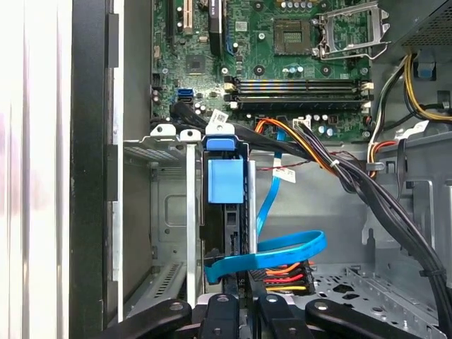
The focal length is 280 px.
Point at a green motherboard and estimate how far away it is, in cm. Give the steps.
Position in the image: (270, 35)
Opposite edges: (152, 70), (369, 70)
Size in the image = 369 - 152 = 217 px
Real size ≈ 24.3 cm
Distance from the camera = focal length · real size / size in the image = 280 · 24.3 / 217 = 31.4 cm
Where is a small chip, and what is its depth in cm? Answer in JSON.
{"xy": [241, 25], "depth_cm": 31.6}
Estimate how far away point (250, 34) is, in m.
0.315
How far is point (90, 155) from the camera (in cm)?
15.1
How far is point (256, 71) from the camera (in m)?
0.313
